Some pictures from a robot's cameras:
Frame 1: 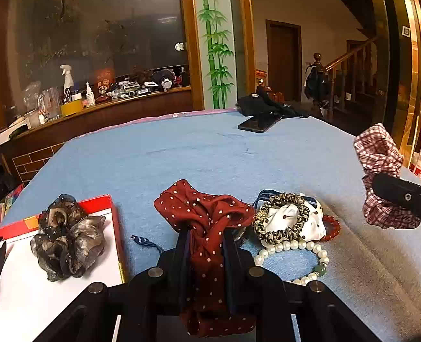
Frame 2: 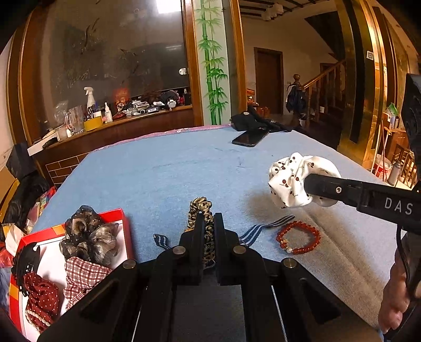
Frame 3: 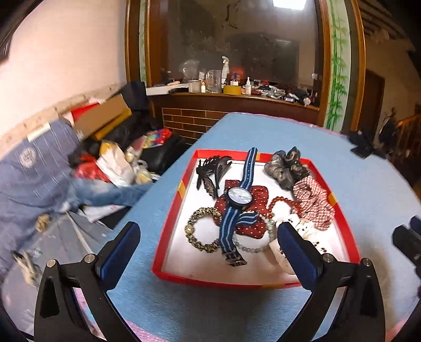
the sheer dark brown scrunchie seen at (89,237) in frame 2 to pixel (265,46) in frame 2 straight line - 5169 millimeters.
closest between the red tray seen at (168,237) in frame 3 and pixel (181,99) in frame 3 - The red tray seen at (168,237) in frame 3.
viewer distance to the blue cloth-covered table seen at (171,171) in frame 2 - 369 millimeters.
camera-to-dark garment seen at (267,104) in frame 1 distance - 632 millimeters.
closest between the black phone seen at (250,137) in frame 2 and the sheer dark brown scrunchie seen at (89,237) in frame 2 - The sheer dark brown scrunchie.
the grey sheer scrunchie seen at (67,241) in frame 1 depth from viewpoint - 146 millimeters.
